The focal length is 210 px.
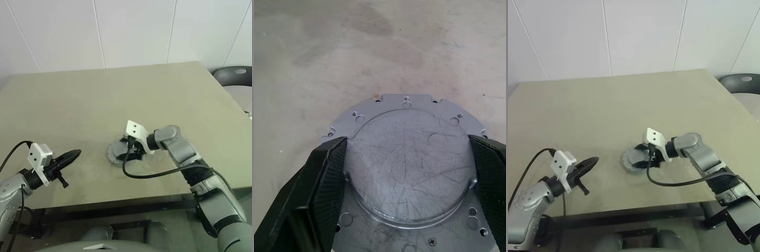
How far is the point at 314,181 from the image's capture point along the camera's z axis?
65mm

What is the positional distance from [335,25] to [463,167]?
17.1cm

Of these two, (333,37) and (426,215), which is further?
(333,37)

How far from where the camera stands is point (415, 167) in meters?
0.091

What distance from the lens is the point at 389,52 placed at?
0.173m

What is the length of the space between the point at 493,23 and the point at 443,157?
15.9cm

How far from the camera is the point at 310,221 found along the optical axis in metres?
0.060

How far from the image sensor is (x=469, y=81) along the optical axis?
0.152 meters

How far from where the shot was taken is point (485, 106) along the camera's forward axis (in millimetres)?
139

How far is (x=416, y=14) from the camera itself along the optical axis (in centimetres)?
19.6

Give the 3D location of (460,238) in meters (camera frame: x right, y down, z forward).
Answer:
(0.031, 0.043, 0.078)

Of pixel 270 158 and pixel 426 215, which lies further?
pixel 270 158

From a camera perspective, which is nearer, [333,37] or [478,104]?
[478,104]

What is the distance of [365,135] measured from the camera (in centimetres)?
10.4

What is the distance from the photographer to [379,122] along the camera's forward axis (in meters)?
0.108

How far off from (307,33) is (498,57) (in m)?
0.165

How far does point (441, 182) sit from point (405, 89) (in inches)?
3.27

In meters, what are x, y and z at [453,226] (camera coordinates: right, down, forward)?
(0.029, 0.039, 0.080)

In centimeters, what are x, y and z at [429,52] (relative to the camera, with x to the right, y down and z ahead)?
(4.1, -6.1, 17.0)

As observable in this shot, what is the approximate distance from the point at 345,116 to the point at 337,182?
43 mm

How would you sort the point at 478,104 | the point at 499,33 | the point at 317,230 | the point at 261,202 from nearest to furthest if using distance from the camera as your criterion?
1. the point at 317,230
2. the point at 261,202
3. the point at 478,104
4. the point at 499,33

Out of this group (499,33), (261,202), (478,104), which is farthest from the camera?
(499,33)
